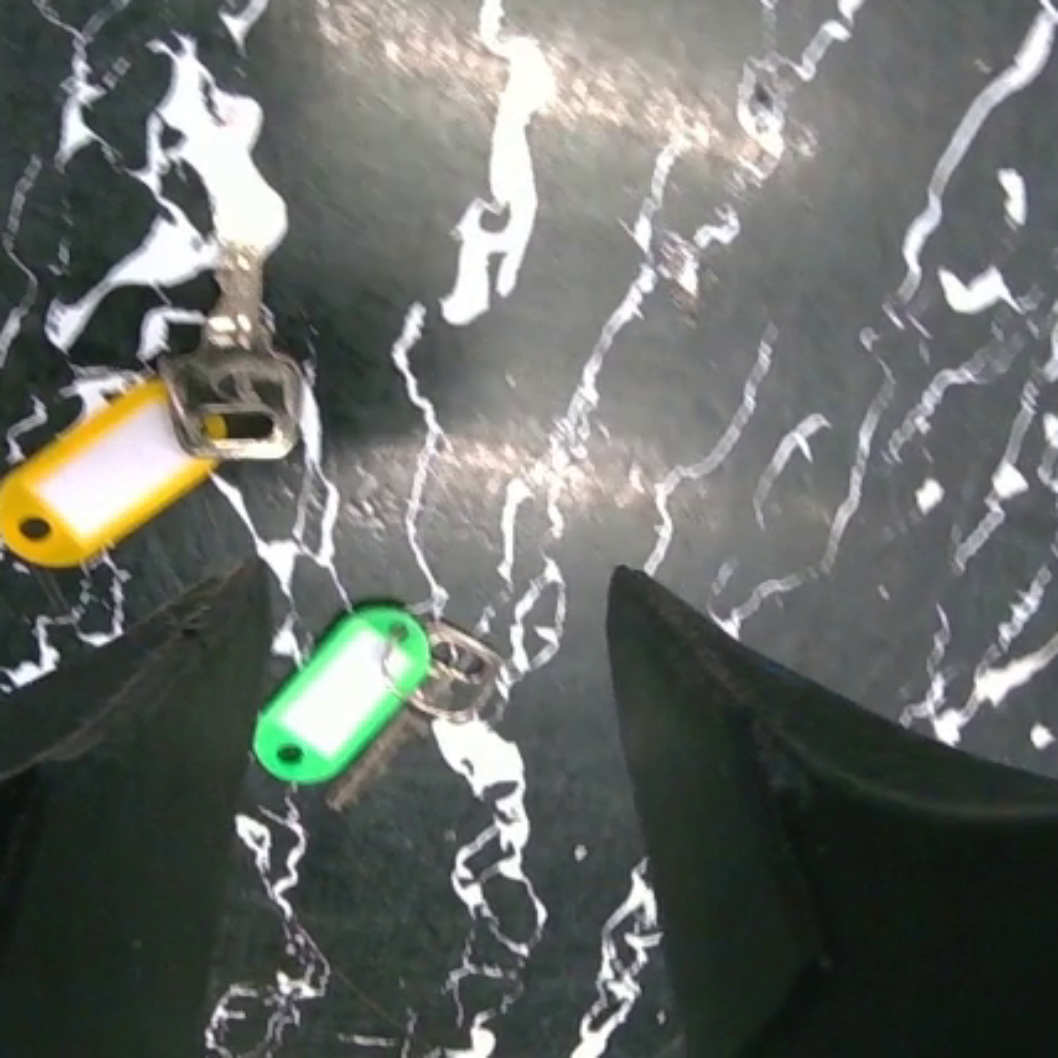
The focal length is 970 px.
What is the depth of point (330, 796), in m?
0.227
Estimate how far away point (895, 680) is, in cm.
24.6
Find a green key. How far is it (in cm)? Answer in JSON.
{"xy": [358, 675], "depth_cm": 21.3}
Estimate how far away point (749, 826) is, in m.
0.081
